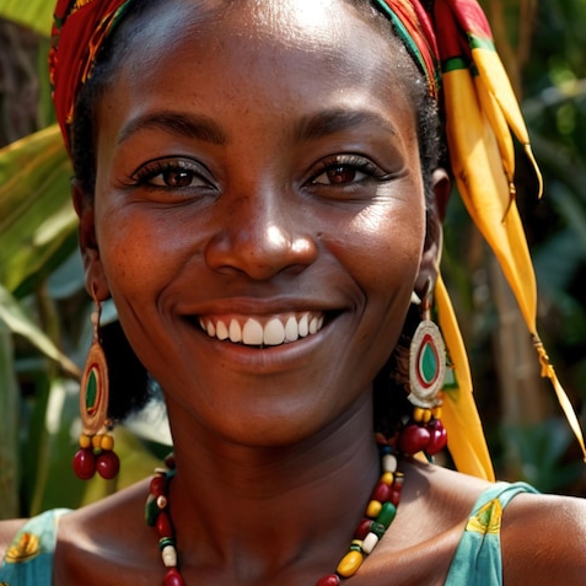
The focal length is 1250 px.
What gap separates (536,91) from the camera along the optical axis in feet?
22.1

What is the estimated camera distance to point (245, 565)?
6.85 ft

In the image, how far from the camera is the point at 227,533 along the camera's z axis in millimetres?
2119

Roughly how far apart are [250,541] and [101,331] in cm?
53

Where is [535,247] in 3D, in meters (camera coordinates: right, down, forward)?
(1.18, -0.22, 6.16)

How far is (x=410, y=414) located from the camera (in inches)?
86.9

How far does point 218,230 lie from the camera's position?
1.86 metres

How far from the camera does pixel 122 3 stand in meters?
2.04

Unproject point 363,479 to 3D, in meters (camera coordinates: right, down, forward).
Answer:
(0.12, 0.31, 2.10)

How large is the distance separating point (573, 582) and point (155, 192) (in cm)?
85

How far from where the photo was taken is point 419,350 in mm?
2056

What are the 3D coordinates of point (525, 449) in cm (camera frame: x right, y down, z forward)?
(84, 57, 456)

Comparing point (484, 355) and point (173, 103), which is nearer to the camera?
point (173, 103)

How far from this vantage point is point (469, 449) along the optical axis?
2.29 metres

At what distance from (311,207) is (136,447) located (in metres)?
1.21

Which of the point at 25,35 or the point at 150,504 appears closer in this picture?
the point at 150,504

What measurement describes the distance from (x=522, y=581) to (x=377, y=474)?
362mm

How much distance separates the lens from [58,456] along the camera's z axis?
9.67ft

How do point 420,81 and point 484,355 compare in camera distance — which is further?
point 484,355

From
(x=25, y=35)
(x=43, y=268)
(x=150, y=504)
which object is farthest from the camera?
(x=25, y=35)

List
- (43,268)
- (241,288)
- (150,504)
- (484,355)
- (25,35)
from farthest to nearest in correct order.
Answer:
(484,355)
(25,35)
(43,268)
(150,504)
(241,288)

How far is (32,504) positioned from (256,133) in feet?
4.82

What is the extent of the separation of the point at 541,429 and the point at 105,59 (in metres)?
3.00
